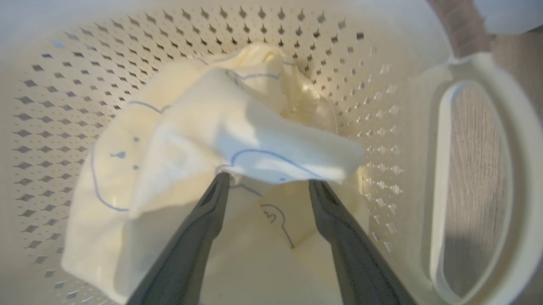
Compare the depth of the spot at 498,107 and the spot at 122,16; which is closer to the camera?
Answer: The spot at 122,16.
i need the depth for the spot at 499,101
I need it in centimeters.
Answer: 23.6 centimeters.
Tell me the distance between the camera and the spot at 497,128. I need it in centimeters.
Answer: 24.2 centimeters.
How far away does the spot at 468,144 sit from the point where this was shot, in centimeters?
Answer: 24.3 centimeters.
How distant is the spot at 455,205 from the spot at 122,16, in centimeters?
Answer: 38.3 centimeters.
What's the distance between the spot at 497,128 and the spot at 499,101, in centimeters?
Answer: 3.3 centimeters.
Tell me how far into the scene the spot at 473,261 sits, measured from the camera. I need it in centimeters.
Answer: 25.2 centimeters.
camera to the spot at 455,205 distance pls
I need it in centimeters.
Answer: 24.7 centimeters.
